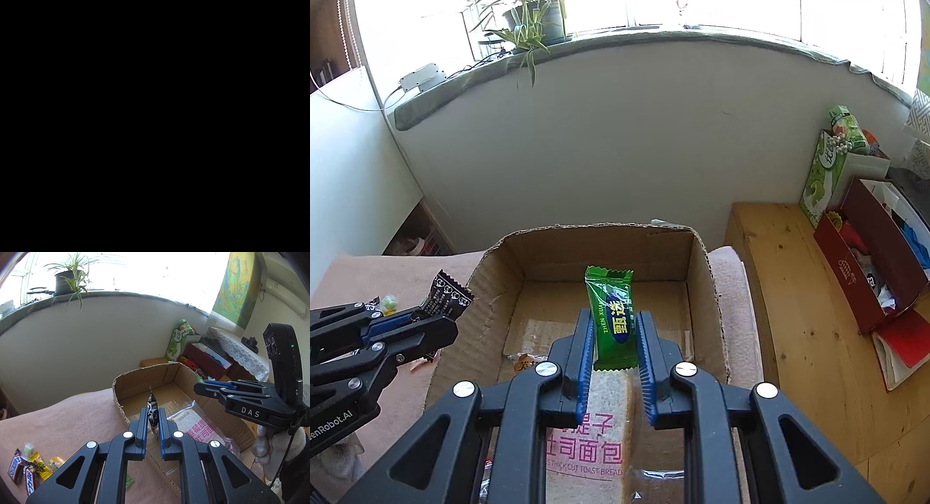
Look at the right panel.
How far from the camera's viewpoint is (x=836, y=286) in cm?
46.4

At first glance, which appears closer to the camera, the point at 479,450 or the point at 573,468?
the point at 479,450

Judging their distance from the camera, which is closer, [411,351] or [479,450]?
[479,450]

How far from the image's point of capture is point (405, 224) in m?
0.726

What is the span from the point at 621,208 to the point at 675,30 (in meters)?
0.473

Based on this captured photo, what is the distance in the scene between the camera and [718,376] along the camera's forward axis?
0.424ft

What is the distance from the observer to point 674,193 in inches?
26.64

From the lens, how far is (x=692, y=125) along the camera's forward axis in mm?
535

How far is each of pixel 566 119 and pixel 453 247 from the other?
70.5cm

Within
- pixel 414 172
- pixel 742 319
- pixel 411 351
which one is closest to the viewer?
pixel 411 351

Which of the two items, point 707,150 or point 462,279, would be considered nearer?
point 462,279

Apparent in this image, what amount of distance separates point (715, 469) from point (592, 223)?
0.743 metres

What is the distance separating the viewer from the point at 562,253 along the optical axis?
0.745 feet

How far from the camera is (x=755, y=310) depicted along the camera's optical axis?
50.2 centimetres

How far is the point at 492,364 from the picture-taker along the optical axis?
18.5 cm

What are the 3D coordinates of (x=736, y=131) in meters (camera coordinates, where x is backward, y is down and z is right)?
(-0.534, -0.275, 0.271)

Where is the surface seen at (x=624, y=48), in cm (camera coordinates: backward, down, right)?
(-41.8, -40.0, 1.3)

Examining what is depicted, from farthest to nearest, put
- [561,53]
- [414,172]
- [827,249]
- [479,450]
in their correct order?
[414,172], [827,249], [561,53], [479,450]

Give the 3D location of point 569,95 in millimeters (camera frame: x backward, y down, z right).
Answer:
(-498, -333, -105)

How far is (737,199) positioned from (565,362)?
2.320ft

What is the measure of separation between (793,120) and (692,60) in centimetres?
27.9

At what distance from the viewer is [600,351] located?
0.108 meters

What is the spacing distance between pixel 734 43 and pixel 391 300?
0.727 m
